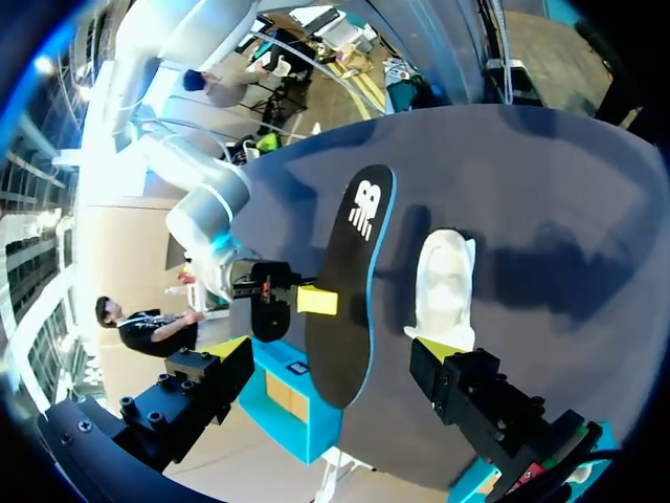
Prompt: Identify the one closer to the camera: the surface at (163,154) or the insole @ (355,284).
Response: The insole @ (355,284).

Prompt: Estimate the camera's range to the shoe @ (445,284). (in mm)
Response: 326mm.

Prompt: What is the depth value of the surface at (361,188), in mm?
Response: 211mm.

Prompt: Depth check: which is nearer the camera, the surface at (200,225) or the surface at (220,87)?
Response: The surface at (200,225).

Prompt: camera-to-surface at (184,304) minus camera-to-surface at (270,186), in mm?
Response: 1323mm.

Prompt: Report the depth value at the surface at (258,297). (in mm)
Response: 259mm.

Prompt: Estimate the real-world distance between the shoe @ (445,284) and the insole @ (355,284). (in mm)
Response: 208mm.

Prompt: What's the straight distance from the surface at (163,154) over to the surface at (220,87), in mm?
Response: 1490mm.

